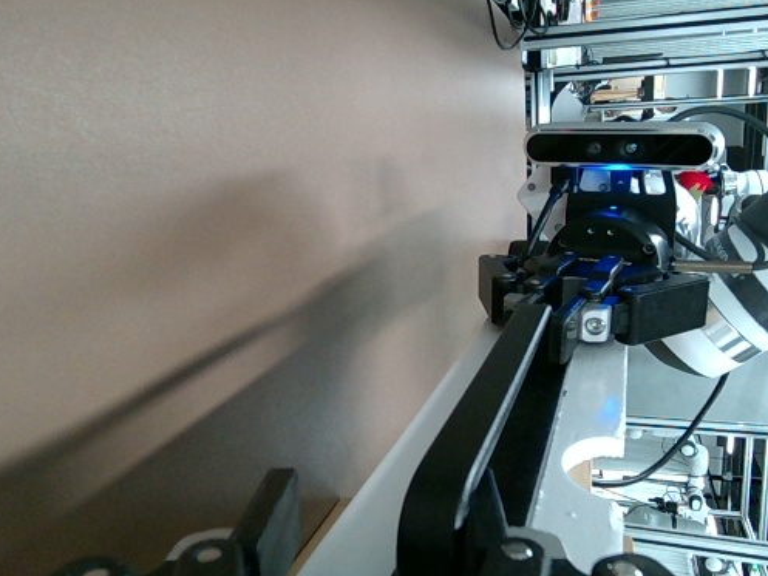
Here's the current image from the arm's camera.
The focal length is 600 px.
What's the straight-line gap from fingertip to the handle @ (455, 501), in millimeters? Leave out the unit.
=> 44
